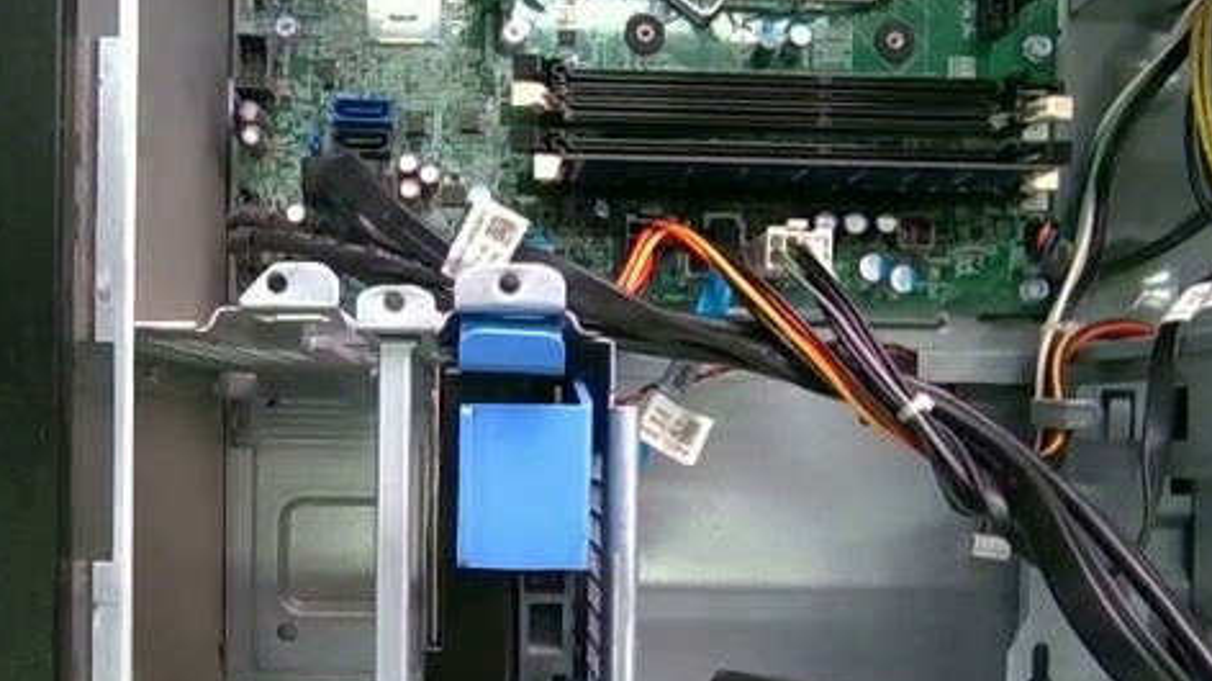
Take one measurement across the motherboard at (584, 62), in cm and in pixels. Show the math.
True size: about 24.2 cm
Endpoints: (237, 62), (1056, 62)
Size in pixels = 1056 - 237 = 819 px
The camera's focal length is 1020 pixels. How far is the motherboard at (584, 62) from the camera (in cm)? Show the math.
Depth = focal length * true size / size in pixels = 1020 * 24.2 / 819 = 30.1 cm
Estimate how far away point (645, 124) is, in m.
0.29
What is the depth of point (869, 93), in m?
0.29
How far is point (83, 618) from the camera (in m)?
0.15
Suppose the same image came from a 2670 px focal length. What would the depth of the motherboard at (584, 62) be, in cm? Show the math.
Depth = focal length * true size / size in pixels = 2670 * 24.2 / 819 = 78.9 cm
